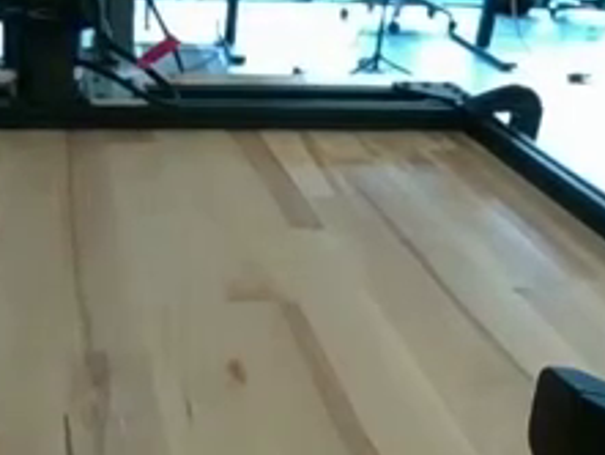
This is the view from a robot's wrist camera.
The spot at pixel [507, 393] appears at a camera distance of 45.2 centimetres.
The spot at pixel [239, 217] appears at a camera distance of 61.4 centimetres.
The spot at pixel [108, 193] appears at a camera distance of 62.9 centimetres.
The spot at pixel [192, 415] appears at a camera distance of 39.9 centimetres.
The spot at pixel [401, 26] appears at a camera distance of 435.6 centimetres.
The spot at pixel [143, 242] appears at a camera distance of 55.8 centimetres.
